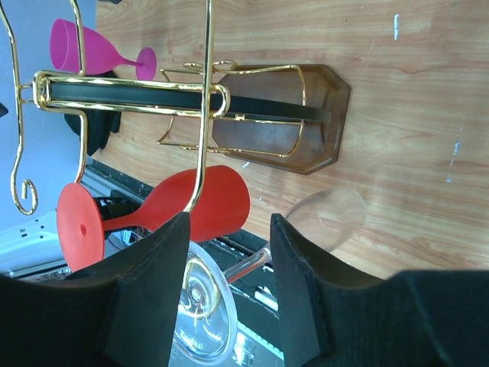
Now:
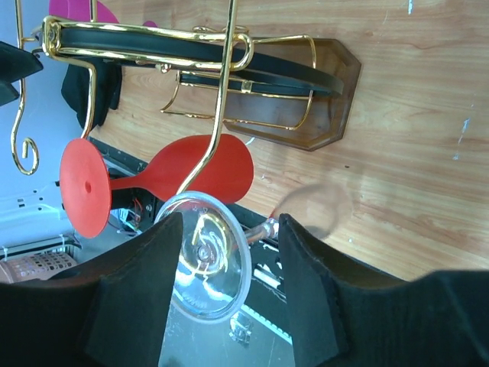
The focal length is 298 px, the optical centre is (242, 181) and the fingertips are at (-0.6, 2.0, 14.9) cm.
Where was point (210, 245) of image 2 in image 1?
[200, 287]
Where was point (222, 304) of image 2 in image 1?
[217, 346]
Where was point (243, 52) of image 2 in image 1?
[221, 100]
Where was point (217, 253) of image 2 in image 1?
[206, 294]
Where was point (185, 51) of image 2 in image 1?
[167, 100]
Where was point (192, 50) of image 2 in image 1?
[174, 98]
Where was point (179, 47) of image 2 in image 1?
[162, 96]
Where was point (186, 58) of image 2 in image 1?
[169, 107]
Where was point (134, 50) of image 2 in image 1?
[119, 102]
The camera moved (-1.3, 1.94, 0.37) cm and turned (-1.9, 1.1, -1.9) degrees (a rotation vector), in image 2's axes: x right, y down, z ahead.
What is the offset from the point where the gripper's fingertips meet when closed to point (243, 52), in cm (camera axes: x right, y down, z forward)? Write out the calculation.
Match in image 1: (221, 100)
Lens distortion: small
Without the rotation = (221, 100) rotated by (1.9, -1.1, 1.9) degrees = (218, 88)
Shift in y = 88 - 52 = 36 px
Pixels from centre = 88 - 181 = -93 px
Depth = (focal length * move down - pixels from centre * move ahead) / shift = (298 * 1.94 - (-93) * 0.37) / 36 = (578.12 - (-34.41)) / 36 = 612.53 / 36 = 17.0 cm
Right of the camera = (x - centre x) * depth / focal length = (243 - 242) * 17.0 / 298 = 0.1 cm
Down from the camera = (y - centre y) * depth / focal length = (52 - 181) * 17.0 / 298 = -7.4 cm
From the fingertips = (right, down, depth) - fingertips = (0.1, -7.4, 17.0) - (-0.6, 2.0, 14.9) = (0.7, -9.4, 2.1) cm
Between the fingers? no
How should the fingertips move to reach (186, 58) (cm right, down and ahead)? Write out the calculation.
Match in image 1: (169, 107)
Lens distortion: small
Without the rotation = (169, 107) rotated by (1.9, -1.1, 1.9) degrees = (165, 94)
Shift in y = 94 - 58 = 36 px
Pixels from centre = 94 - 181 = -87 px
Depth = (focal length * move down - pixels from centre * move ahead) / shift = (298 * 1.94 - (-87) * 0.37) / 36 = (578.12 - (-32.19)) / 36 = 610.31 / 36 = 17.0 cm
Right of the camera = (x - centre x) * depth / focal length = (186 - 242) * 17.0 / 298 = -3.2 cm
Down from the camera = (y - centre y) * depth / focal length = (58 - 181) * 17.0 / 298 = -7.0 cm
From the fingertips = (right, down, depth) - fingertips = (-3.2, -7.0, 17.0) - (-0.6, 2.0, 14.9) = (-2.6, -9.0, 2.1) cm
Between the fingers? no
